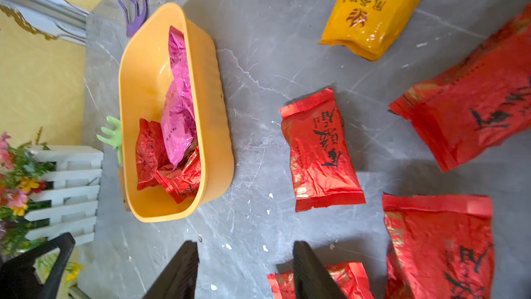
Taken left-right from the claw, the red sachet near (x=326, y=185) is located 7.0 cm right.
Taken left-right from the claw, the red tea bag near (x=347, y=273) is located 8.3 cm right.
Along where the gripper points, the separation between its tips and the red tea bag near (x=347, y=273) is 3.9 cm.
In the gripper's own frame, the red tea bag near (x=347, y=273)'s up/down displacement from the approach line is 7.7 cm down.
